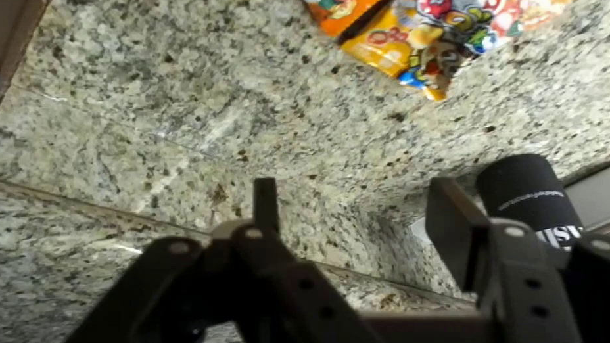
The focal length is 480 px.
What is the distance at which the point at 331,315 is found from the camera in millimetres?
88

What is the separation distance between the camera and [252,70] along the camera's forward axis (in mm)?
341

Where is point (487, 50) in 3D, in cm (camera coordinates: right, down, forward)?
(12.1, -8.1, 33.0)

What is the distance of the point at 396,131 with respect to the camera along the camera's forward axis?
0.43 m

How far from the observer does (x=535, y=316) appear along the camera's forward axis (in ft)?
0.30

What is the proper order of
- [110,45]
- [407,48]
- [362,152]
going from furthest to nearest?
1. [362,152]
2. [407,48]
3. [110,45]

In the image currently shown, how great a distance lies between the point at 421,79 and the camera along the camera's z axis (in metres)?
0.35

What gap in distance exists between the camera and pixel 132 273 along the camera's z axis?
10.8cm

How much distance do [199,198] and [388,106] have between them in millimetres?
171

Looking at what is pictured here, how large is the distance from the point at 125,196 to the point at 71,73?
9.3 cm

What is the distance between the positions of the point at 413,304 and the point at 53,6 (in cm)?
42.5

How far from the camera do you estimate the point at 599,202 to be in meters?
0.54

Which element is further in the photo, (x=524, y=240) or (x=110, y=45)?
(x=110, y=45)

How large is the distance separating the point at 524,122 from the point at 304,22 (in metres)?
0.24

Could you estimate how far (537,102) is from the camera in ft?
1.39

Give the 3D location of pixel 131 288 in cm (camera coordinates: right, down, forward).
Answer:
(-3.8, 2.5, 10.3)

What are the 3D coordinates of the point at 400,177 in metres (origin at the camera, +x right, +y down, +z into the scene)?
(0.096, 0.006, 0.496)

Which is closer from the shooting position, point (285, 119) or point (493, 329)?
point (493, 329)

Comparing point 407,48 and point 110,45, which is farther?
point 407,48

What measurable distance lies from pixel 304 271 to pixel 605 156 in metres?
0.52

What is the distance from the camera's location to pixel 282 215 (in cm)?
44.4

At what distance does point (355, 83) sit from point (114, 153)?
0.19m

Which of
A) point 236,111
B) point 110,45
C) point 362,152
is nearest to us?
point 110,45
